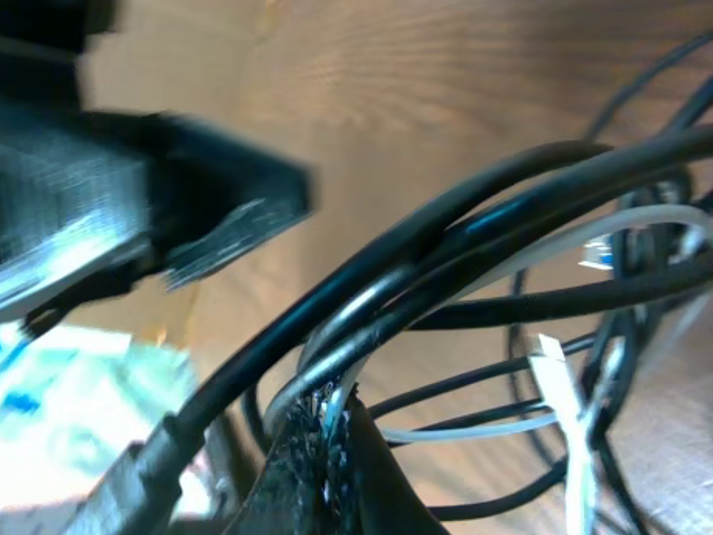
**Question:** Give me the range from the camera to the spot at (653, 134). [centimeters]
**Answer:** 22.5 centimeters

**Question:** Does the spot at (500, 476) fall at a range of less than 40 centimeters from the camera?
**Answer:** Yes

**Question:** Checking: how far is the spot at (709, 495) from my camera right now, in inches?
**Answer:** 7.2 inches

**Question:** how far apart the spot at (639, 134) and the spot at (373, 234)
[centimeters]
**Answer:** 21.7 centimeters

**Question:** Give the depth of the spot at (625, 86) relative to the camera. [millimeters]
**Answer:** 241 millimeters

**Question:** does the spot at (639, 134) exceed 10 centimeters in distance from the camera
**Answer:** Yes

